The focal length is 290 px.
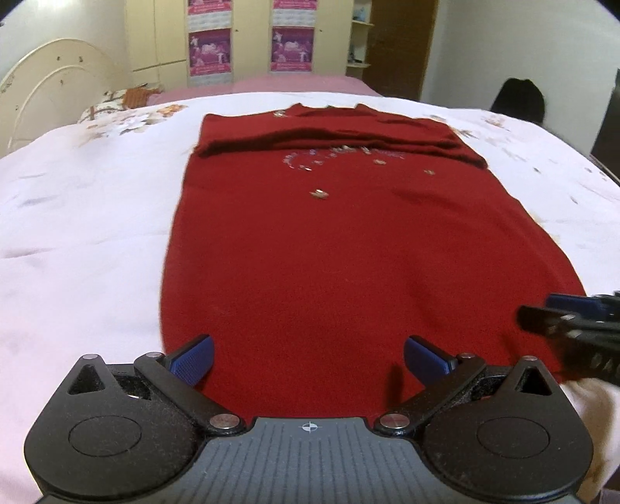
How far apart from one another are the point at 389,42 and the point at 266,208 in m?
3.586

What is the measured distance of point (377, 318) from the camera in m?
0.186

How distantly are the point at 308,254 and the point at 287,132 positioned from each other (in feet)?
0.710

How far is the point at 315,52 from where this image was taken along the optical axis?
2217 mm

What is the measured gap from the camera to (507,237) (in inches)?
10.44

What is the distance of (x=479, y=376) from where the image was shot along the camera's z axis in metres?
0.081

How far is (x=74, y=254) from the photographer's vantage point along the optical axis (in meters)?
0.209

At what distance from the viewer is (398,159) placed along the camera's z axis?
0.360 m

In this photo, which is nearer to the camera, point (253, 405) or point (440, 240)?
point (253, 405)

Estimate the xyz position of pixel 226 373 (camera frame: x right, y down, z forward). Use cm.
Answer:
(-4.7, 5.9, 15.0)

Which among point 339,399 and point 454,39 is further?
point 454,39

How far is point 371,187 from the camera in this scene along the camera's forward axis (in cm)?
30.0

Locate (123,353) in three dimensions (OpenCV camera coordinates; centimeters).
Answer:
(-12.4, 5.7, 15.6)

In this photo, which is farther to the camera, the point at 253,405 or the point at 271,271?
the point at 271,271

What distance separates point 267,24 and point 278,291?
282.9 cm

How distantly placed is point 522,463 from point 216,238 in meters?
0.234

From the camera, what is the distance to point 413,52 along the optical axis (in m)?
2.669
